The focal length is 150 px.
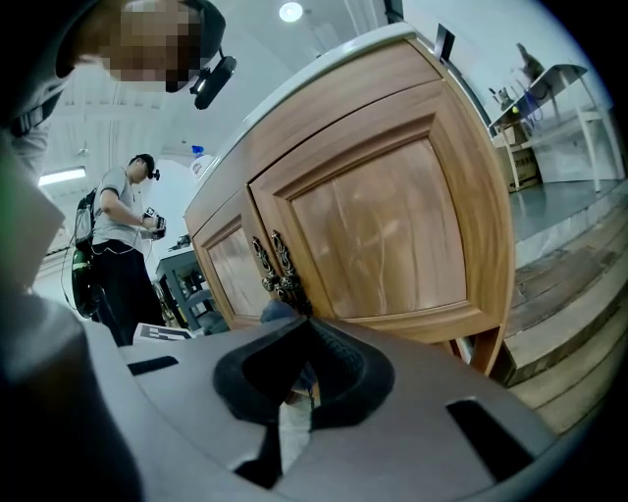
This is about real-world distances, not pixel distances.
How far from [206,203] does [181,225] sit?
3.721m

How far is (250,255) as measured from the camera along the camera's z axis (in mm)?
251

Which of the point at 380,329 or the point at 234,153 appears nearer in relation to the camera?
the point at 380,329

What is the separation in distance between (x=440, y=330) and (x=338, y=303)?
0.450ft

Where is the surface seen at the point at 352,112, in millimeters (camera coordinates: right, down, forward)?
(43, -141, 121)

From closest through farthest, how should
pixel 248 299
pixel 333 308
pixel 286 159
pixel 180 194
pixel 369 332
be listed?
pixel 369 332 < pixel 286 159 < pixel 333 308 < pixel 248 299 < pixel 180 194

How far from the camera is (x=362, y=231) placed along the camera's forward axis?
6.23 inches

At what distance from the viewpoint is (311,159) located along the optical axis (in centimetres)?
15.3

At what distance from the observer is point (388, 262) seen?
0.153 metres

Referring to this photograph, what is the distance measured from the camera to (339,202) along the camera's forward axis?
16.1 cm

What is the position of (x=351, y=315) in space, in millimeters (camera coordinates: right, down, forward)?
(56, 95, 190)

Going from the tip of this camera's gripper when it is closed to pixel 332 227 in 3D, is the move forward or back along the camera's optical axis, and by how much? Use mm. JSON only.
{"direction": "forward", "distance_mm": 66}

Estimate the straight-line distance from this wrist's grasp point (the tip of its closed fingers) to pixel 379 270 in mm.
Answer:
103

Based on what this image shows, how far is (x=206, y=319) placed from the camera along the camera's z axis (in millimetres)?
1175

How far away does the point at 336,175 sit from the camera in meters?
0.154

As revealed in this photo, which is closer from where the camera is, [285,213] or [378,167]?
[378,167]

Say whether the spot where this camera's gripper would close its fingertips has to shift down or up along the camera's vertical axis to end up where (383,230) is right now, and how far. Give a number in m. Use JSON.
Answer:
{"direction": "up", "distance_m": 0.069}

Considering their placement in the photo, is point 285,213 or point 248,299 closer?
point 285,213

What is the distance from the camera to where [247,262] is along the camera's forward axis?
26.0 centimetres

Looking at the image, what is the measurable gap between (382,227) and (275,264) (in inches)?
5.99

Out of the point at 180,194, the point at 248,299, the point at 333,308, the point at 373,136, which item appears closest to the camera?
the point at 373,136

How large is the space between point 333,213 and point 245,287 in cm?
23.5

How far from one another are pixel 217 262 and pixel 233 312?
0.137 metres

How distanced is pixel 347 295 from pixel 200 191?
1.166ft

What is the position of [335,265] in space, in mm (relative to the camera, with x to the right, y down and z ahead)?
(30, 24, 183)

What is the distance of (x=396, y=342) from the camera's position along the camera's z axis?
2.53 inches

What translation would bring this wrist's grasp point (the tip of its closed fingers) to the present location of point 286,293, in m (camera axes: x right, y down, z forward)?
(-0.032, 0.019, 0.112)
